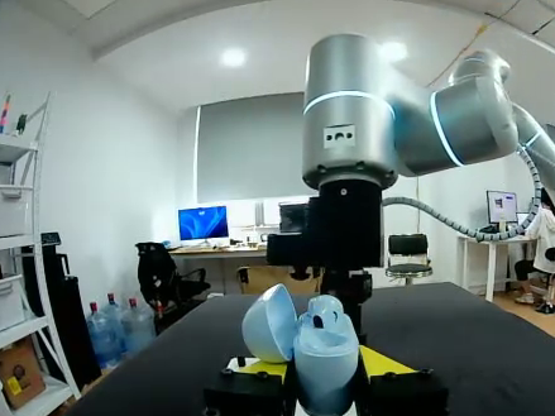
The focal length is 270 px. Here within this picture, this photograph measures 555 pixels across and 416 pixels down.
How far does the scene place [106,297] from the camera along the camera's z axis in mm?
1887

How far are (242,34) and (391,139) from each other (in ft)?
7.207

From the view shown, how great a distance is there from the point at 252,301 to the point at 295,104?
2779 mm

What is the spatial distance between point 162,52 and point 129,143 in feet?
3.071

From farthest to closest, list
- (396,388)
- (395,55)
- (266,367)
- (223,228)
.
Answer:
1. (223,228)
2. (395,55)
3. (266,367)
4. (396,388)

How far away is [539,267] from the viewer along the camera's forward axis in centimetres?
145.6

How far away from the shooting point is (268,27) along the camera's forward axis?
1798 mm

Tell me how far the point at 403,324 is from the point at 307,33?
2237 millimetres

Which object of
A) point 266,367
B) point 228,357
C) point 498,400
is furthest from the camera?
point 228,357

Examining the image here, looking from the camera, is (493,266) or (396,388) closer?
(396,388)

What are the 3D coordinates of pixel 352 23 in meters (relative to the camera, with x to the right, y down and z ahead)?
(0.497, -1.503, 1.696)

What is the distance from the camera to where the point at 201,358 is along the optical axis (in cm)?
34.0

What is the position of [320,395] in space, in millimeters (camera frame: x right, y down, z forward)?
(13, 69, 80)

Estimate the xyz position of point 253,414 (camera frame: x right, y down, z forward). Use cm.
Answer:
(-1.0, 6.0, 6.2)

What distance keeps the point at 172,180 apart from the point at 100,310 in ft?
6.038

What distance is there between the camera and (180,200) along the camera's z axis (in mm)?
3157

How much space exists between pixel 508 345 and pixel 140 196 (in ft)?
9.537

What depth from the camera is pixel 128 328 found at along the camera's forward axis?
1557 mm

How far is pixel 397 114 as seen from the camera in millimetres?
257

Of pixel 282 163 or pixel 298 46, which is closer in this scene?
pixel 298 46

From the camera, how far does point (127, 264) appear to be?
7.307ft

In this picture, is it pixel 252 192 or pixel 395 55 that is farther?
pixel 252 192

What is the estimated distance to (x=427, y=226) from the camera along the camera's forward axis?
8.446 ft
